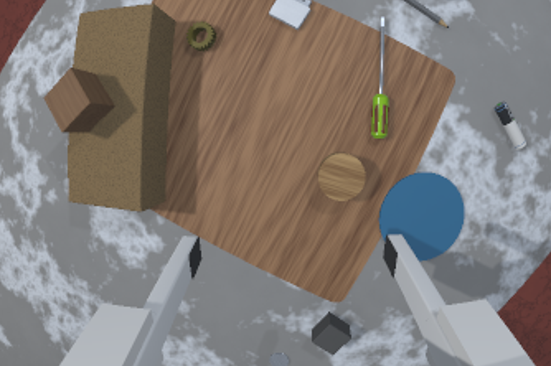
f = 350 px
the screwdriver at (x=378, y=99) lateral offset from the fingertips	Right: 0.081 metres.
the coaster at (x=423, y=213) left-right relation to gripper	Right.
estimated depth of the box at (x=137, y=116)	0.285 metres.
